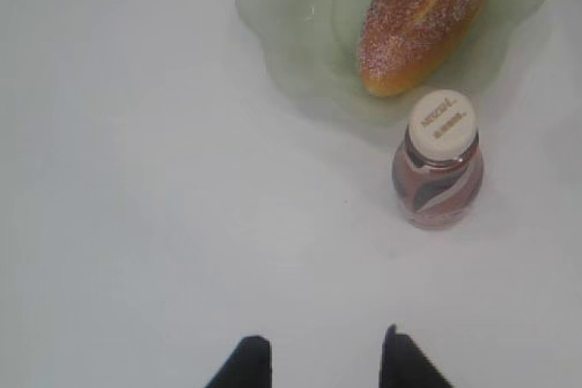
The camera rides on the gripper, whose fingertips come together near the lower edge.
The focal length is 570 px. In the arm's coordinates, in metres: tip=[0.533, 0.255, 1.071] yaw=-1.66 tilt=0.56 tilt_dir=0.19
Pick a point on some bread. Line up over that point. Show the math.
Bread: pixel (425, 8)
Going straight down, the gripper lands at: (390, 340)
Error right in the picture ≈ 0.029 m
Error up in the picture ≈ 0.222 m
Picture right, in the arm's axes = (cos(yaw), sin(yaw)) = (cos(-1.66), sin(-1.66)) = (-0.089, -0.996)
Picture up, in the arm's axes = (-sin(yaw), cos(yaw)) = (0.996, -0.089)
Move = error right × picture right + error up × picture up = 0.029 × (-0.089, -0.996) + 0.222 × (0.996, -0.089) = (0.219, -0.049) m
Goal = tip + move = (0.533, 0.255) + (0.219, -0.049) = (0.752, 0.206) m
Length of the move = √(0.219² + (-0.049)²) = 0.224 m
Lined up to begin with (within 0.02 m)? 0.224 ≥ 0.02, so no
